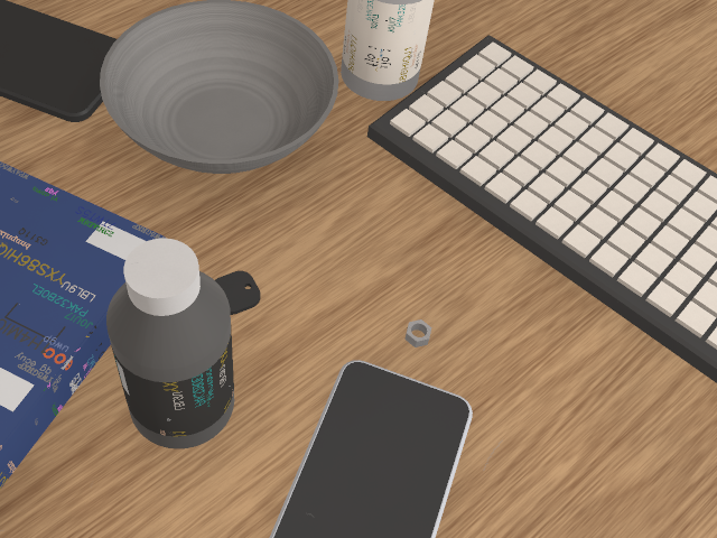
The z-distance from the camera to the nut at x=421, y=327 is 48.1 centimetres.
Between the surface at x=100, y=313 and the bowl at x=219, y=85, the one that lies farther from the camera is the bowl at x=219, y=85.
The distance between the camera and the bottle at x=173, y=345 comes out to 36.0 centimetres.
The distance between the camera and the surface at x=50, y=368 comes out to 41.9 centimetres.
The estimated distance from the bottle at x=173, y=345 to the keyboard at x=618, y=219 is 29.2 centimetres.
